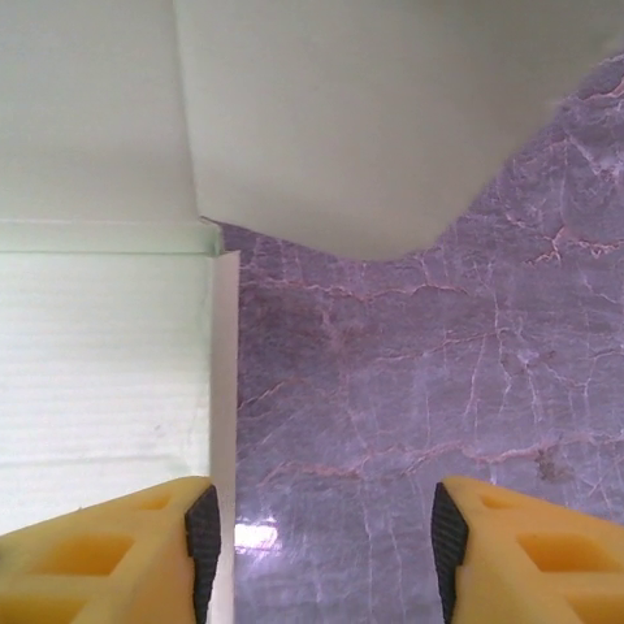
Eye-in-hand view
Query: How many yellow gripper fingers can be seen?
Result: Two
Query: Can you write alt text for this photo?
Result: A robot gripper's view of an open white box with its lid flap out, on a grey-purple veined surface.
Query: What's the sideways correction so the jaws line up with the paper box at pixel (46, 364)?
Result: left 0.075 m
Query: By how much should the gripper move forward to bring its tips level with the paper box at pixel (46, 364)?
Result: 0.047 m
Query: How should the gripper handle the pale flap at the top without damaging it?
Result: Pinch it gently near its free edge and swing it along its crease without squeezing hard.
